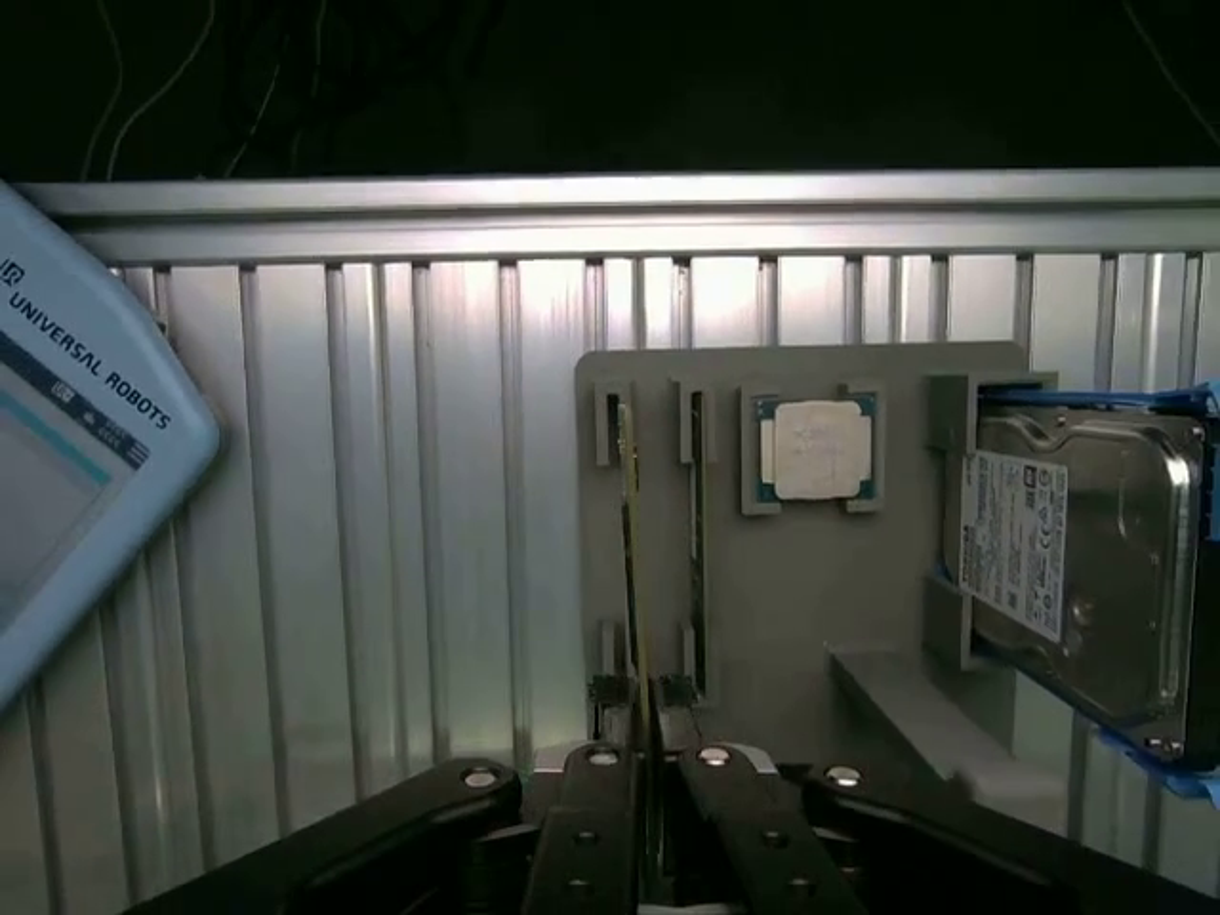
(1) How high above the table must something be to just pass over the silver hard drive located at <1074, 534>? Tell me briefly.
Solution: The top of the silver hard drive located at <1074, 534> is 14.9 cm above the table.
